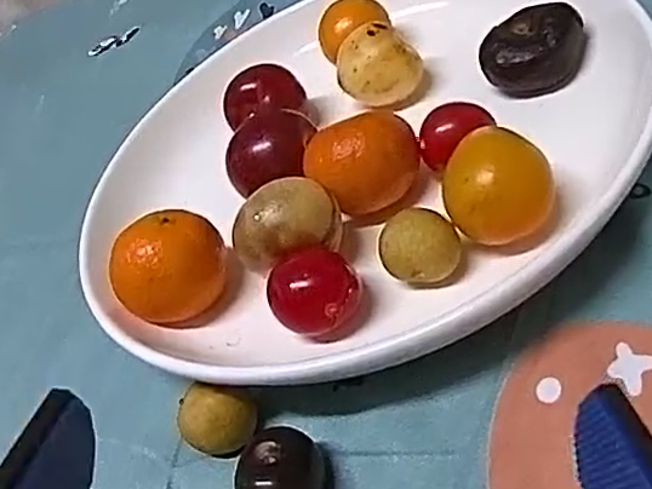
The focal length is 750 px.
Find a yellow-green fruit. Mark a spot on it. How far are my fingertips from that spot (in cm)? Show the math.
Where the fingertips would meet: pixel (346, 407), depth ≈ 12.9 cm
Yellow-green fruit: pixel (419, 245), depth ≈ 24.2 cm
Forward = object depth - fingertip depth = 24.2 - 12.9 = 11.3 cm
Right of the fingertips ≈ 2.5 cm
Down from the fingertips ≈ -2.3 cm
Straight-line distance = √(forward² + right² + down²) = √(11.3² + 2.5² + (-2.3)²) = 11.8 cm
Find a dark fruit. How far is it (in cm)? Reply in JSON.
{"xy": [533, 53], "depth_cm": 29.4}
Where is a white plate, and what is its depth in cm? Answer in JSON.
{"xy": [601, 125], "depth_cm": 27.2}
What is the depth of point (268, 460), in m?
0.209
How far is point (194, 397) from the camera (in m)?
0.241
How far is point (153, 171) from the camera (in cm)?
36.3
